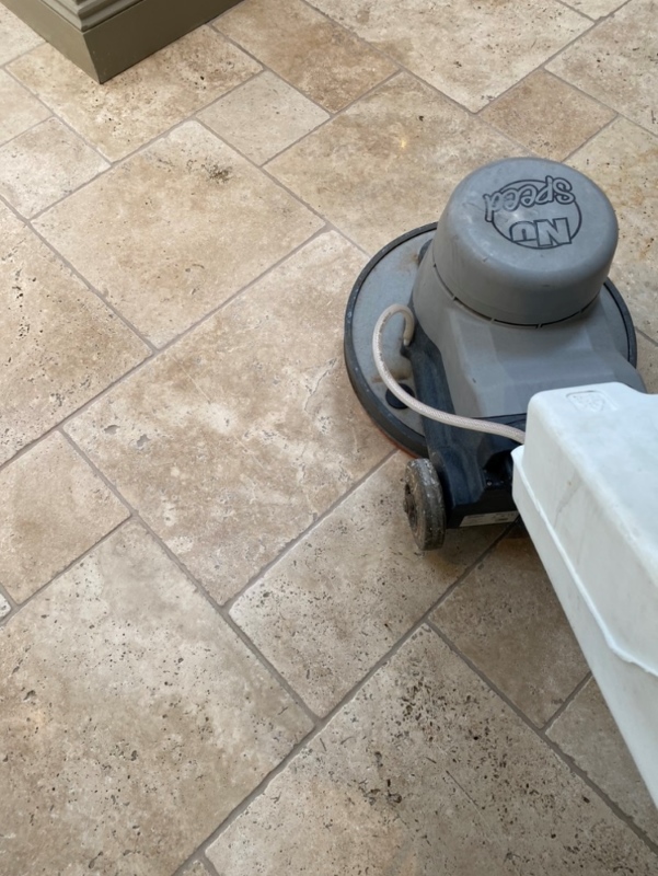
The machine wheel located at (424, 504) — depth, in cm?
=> ~148.1 centimeters.
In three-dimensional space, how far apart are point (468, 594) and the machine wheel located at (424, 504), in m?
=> ~0.178 meters.
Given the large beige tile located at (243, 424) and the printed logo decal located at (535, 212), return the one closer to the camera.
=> The printed logo decal.
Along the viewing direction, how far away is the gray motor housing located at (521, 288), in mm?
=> ~1410 millimeters.
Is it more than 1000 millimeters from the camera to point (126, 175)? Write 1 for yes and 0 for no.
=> 1
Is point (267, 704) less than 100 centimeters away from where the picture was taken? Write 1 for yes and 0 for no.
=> 0
